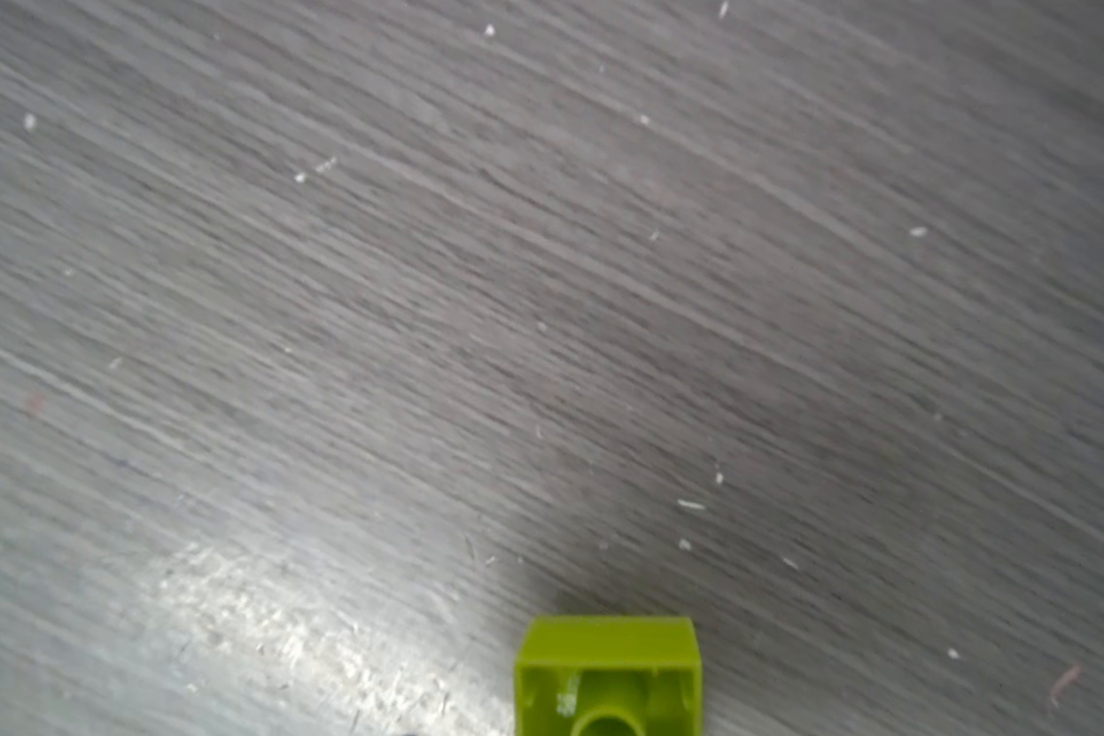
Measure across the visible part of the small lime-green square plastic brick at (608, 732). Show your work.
True size ≈ 3.1 cm
Endpoints: (517, 732), (700, 734)
Apparent size = √((700 - 517)² + (734 - 732)²) = 183 px
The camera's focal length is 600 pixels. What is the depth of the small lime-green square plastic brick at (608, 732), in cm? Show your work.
Depth = focal length · true size / apparent size = 600 · 3.1 / 183 = 10.2 cm
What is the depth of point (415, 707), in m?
0.12
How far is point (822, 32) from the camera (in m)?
0.11
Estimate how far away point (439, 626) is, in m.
0.12
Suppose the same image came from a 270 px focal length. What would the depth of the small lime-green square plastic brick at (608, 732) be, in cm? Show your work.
Depth = focal length · true size / apparent size = 270 · 3.1 / 183 = 4.6 cm
